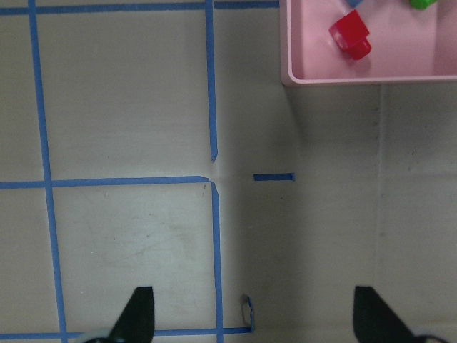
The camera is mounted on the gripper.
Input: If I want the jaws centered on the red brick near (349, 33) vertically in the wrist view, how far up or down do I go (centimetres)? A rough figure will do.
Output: 21 cm up
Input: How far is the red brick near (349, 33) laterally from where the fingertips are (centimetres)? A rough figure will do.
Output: 14 cm right
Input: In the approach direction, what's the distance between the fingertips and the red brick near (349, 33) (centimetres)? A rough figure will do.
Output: 28 cm
